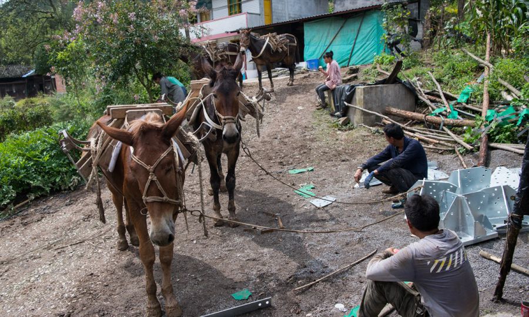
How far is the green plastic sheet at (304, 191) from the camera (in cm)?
687.9
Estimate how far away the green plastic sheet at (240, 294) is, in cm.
399.0
